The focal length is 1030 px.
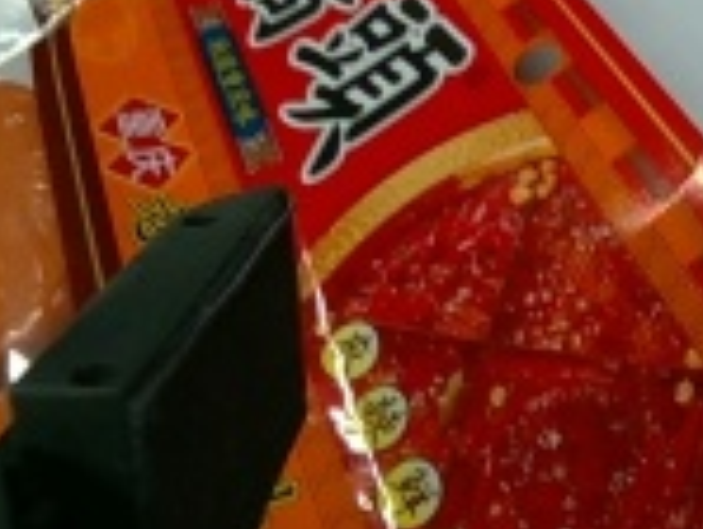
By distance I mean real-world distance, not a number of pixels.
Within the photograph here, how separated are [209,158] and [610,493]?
91 millimetres

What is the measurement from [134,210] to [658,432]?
9.1 centimetres

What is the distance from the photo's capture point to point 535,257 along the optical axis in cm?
13.2

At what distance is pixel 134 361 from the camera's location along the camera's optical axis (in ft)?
0.239

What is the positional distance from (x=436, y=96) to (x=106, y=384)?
0.096m

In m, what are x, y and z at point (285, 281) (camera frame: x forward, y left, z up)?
(0.096, 0.006, -0.001)

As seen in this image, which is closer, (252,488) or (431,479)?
(252,488)

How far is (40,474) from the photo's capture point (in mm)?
72

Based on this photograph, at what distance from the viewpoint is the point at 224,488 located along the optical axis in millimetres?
82

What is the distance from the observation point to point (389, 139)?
15.7cm

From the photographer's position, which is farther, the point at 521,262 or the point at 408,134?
the point at 408,134

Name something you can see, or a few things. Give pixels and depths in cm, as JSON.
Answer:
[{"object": "orange-red flat snack packet", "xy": [544, 318], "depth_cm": 12.7}]

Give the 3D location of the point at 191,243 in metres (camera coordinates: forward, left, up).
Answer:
(0.091, 0.013, 0.002)

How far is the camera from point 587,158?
13.4 centimetres

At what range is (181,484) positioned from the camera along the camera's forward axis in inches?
2.93

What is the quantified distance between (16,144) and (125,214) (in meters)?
0.027

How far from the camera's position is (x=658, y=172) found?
0.126 metres

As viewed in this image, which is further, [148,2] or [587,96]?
[148,2]
